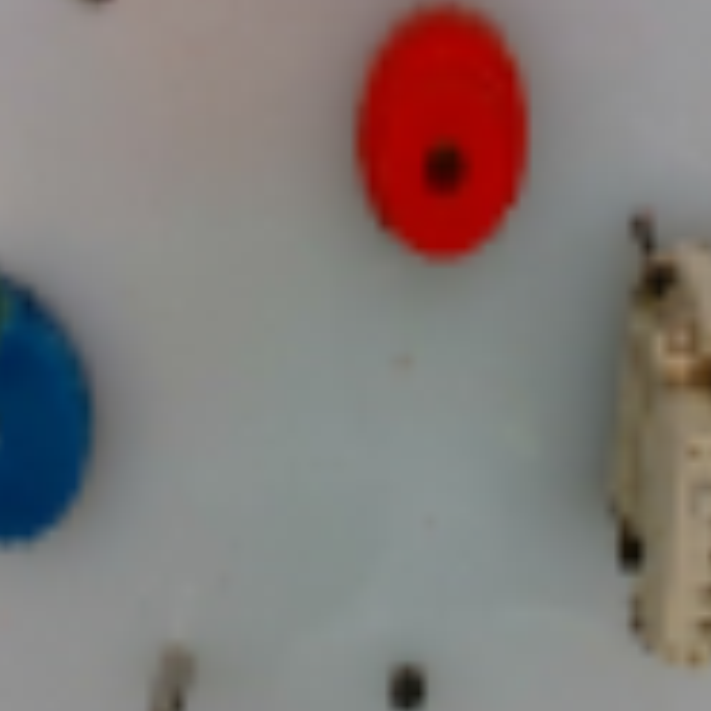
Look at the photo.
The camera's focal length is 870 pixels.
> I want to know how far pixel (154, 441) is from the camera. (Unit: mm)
about 276 mm
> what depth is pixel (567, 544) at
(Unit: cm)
about 27.5 cm
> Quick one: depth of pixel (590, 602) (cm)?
about 28.2 cm
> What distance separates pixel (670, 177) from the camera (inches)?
about 9.2 in
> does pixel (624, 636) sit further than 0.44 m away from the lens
no
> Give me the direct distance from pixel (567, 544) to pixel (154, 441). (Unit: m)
about 0.138 m
